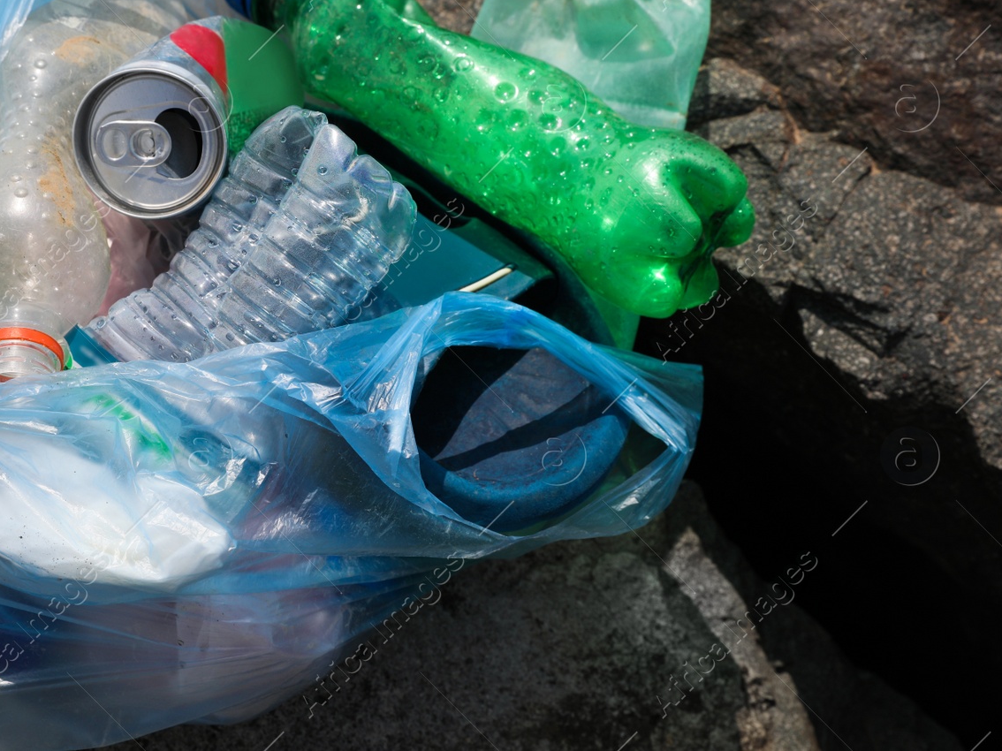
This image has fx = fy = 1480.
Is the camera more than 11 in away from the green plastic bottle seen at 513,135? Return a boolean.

true

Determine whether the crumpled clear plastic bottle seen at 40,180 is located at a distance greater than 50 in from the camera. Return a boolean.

false

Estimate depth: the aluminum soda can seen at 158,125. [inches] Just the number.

21.6

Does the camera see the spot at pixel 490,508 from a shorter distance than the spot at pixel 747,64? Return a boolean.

true

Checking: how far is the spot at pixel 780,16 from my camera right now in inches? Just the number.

25.3

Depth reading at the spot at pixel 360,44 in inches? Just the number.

23.9

